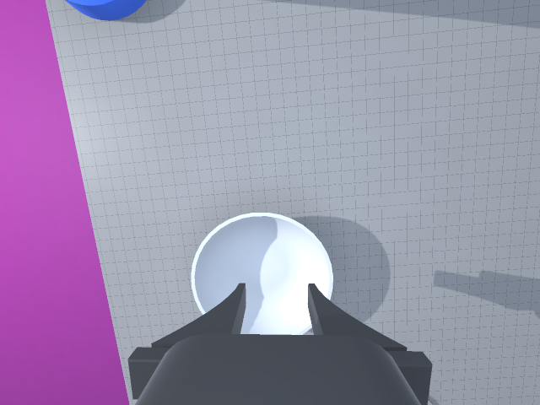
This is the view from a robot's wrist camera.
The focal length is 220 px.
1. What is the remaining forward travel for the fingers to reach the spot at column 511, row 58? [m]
That'd be 0.089 meters.
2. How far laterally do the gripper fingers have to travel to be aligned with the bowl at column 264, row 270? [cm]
Estimate: 1.1 centimeters to the left.
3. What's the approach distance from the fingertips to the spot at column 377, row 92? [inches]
Estimated 3.5 inches.
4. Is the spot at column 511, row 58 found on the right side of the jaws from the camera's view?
Yes.
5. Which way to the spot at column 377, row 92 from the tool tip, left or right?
From what I can see, right.
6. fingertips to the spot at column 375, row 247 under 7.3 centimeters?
No.
